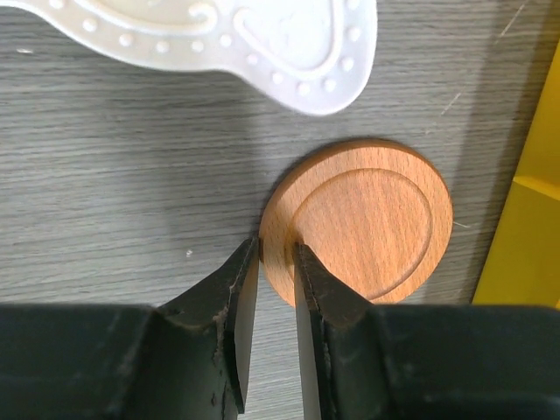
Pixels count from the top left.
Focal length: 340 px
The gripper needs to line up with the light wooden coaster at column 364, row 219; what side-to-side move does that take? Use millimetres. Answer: 39 right
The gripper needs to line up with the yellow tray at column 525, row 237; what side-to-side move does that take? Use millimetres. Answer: 111 right
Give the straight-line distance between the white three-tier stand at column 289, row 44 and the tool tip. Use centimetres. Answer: 8.2
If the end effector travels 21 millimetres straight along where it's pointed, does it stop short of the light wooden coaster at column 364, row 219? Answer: No
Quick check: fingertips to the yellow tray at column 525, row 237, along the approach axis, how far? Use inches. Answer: 0.2
